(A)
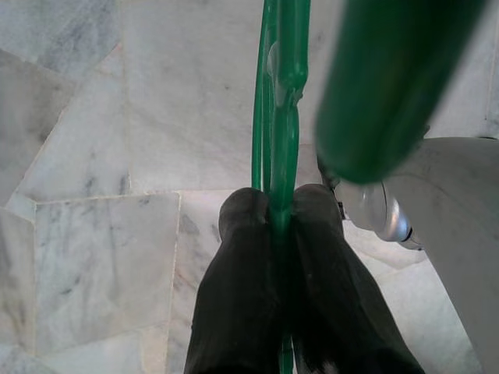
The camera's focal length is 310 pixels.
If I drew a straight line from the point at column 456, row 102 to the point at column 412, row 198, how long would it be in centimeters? 49.3
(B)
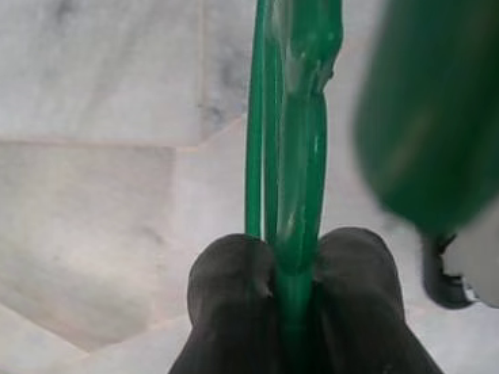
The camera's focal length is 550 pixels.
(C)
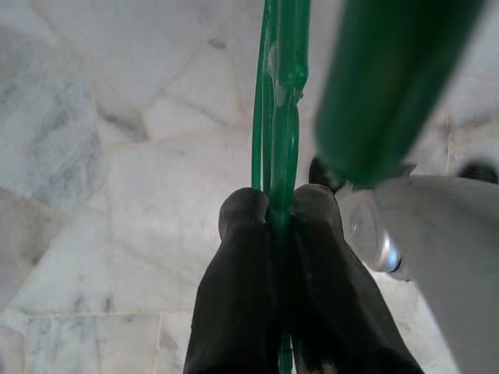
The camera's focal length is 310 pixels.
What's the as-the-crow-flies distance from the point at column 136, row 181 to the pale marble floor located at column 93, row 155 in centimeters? 10.4
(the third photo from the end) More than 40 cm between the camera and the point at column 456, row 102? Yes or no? Yes.
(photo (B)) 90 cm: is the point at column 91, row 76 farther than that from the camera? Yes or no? No.
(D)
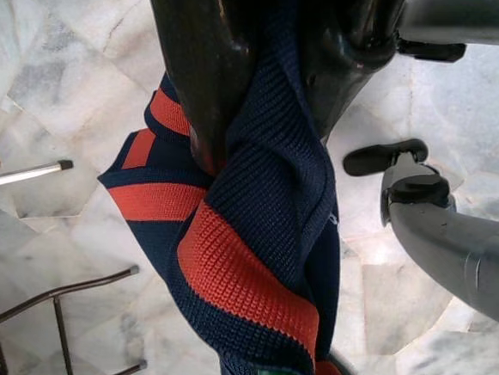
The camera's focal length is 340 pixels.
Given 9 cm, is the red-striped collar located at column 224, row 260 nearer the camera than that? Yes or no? Yes.
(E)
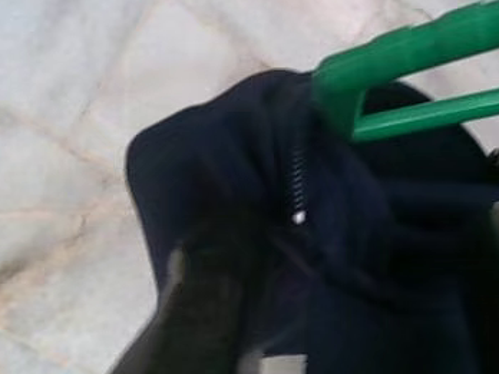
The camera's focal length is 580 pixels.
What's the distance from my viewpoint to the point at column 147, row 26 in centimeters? 83.4
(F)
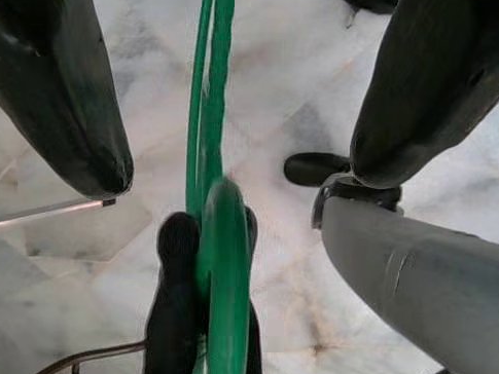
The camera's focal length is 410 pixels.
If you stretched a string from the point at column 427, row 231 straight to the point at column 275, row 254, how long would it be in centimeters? 59.4
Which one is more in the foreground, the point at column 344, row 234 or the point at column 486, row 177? point at column 344, row 234
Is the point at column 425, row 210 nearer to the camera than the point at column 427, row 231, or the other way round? point at column 427, row 231
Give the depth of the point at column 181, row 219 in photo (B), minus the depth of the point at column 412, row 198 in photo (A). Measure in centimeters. 41.3
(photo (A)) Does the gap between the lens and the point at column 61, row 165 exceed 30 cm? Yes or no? Yes.
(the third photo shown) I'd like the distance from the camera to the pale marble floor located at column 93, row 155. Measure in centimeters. 64.8
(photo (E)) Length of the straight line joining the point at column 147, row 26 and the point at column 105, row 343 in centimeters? 43.0
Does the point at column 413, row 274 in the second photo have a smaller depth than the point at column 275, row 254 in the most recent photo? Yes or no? Yes.
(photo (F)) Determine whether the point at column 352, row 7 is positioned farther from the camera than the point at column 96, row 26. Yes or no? Yes.
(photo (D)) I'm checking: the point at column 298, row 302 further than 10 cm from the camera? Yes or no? No.
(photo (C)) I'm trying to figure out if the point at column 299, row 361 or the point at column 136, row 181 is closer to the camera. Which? point at column 299, row 361
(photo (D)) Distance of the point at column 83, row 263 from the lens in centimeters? 103.0
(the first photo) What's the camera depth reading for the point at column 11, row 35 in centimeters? 60.1
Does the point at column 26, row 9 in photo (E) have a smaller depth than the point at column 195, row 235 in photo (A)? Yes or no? No.
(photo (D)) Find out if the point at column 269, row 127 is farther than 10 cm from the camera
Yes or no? No.
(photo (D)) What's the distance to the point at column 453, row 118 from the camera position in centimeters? 76.0
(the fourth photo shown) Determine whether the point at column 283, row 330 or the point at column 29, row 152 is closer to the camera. point at column 283, row 330
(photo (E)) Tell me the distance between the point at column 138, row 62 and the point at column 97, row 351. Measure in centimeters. 38.7
